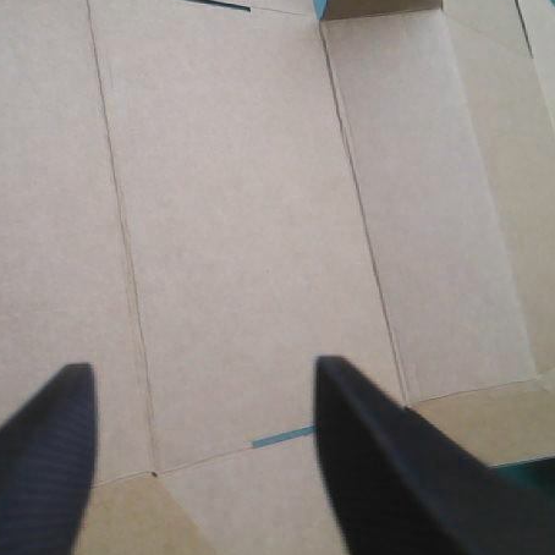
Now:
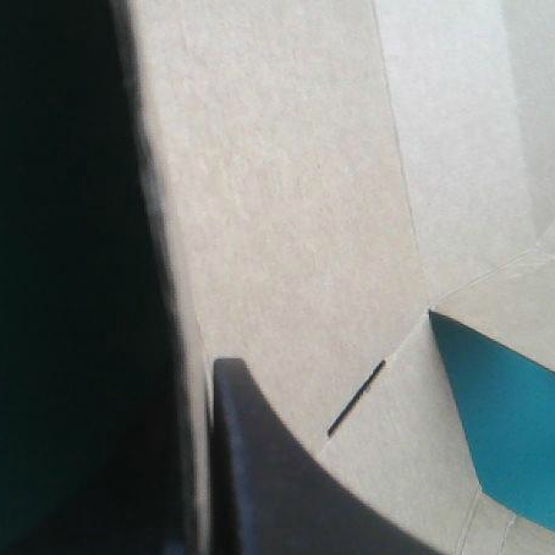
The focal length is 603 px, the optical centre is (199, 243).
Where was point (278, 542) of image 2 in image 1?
on the gripper
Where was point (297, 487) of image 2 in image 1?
on the gripper
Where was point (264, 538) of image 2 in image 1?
on the gripper
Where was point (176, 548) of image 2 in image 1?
on the gripper
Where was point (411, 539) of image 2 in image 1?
on the gripper
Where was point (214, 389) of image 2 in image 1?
on the gripper
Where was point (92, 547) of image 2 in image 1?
on the gripper
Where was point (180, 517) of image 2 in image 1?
on the gripper
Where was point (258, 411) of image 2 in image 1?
on the gripper
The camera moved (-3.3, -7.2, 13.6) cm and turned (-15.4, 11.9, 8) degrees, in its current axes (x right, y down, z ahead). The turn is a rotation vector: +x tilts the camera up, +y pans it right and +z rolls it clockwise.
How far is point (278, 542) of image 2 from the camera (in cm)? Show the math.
In image 1: it moves with the camera, so can't triangulate
Depth by eye ≈ 6.2 cm
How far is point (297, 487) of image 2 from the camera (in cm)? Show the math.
In image 1: it moves with the camera, so can't triangulate
Depth by eye ≈ 7.4 cm
